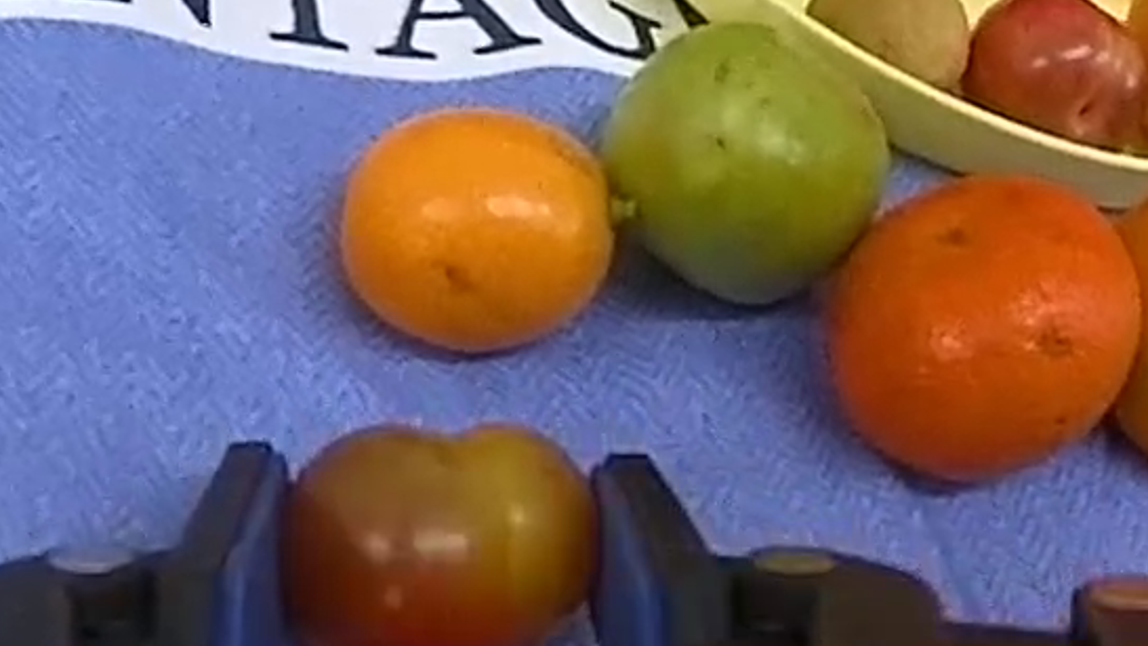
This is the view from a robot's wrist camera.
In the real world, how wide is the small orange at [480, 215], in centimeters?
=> approx. 3.4 cm
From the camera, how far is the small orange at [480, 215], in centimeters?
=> approx. 19.1 cm
